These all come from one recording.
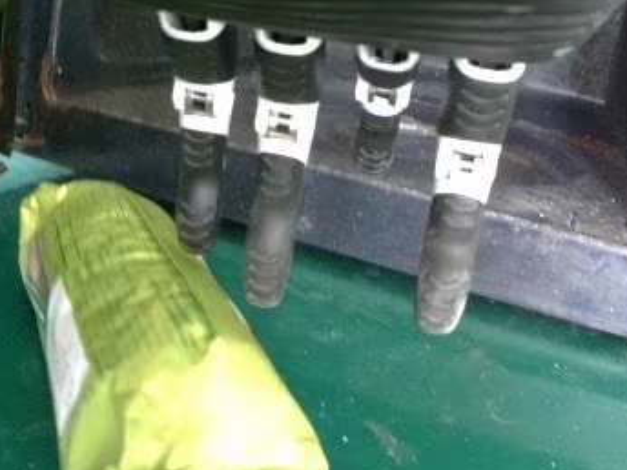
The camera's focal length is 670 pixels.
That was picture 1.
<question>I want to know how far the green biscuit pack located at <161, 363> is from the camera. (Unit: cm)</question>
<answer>That's 12.3 centimeters.</answer>
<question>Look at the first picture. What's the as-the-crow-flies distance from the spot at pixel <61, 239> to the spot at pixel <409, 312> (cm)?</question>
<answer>roughly 14.5 centimeters</answer>
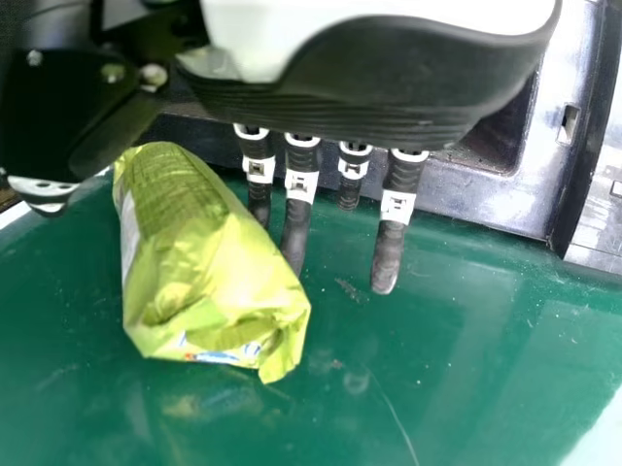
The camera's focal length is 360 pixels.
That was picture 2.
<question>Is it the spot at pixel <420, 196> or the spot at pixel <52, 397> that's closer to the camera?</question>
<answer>It's the spot at pixel <52, 397>.</answer>
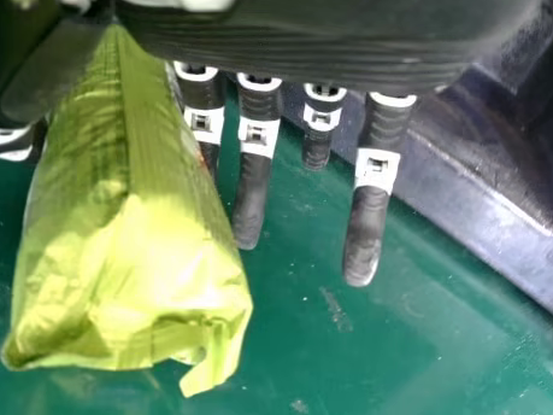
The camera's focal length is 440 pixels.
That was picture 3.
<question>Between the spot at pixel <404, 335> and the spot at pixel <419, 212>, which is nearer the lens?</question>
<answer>The spot at pixel <404, 335> is closest.</answer>
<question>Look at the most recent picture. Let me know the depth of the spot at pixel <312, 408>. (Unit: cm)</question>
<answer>Somewhere near 12.8 centimeters.</answer>
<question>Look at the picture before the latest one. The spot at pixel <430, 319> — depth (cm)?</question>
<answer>It's 14.3 centimeters away.</answer>
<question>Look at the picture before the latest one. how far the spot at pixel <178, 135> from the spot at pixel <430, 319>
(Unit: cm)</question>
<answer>Around 23.5 centimeters.</answer>
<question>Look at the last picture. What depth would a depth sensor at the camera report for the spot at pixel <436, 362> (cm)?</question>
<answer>About 16.6 centimeters from the camera.</answer>
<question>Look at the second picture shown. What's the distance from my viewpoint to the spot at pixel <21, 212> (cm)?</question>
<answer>That's 16.8 centimeters.</answer>
